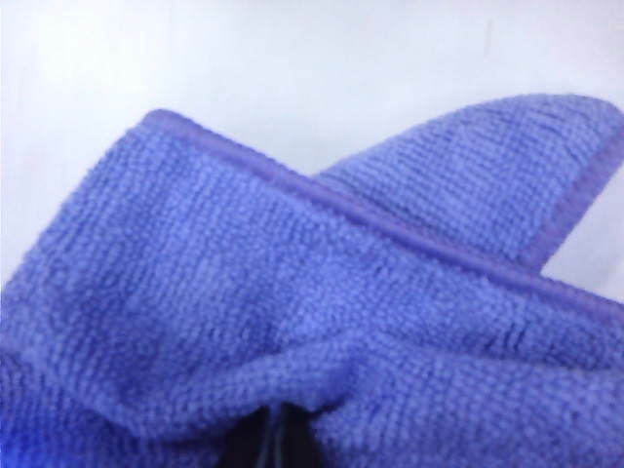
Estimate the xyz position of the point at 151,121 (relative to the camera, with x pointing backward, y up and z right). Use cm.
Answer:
(-10.2, 2.5, -3.8)

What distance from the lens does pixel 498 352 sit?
0.095 metres

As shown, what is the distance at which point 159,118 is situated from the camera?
0.102 m

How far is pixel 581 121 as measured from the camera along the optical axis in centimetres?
11.1

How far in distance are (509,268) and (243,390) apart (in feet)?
0.212

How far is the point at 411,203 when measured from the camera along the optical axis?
0.106m

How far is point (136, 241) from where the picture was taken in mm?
99

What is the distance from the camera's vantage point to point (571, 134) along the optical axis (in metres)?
0.110

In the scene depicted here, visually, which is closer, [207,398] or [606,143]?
[207,398]

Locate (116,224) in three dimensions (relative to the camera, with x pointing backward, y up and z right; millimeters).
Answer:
(-98, 2, -44)

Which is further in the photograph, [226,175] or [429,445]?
[226,175]

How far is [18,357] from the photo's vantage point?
0.292 feet

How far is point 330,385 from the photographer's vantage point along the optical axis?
87mm

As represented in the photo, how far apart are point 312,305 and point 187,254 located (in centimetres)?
3.0

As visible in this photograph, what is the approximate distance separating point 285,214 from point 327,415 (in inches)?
1.72

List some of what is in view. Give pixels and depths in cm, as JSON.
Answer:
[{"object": "rag", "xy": [292, 292], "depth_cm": 9.9}]
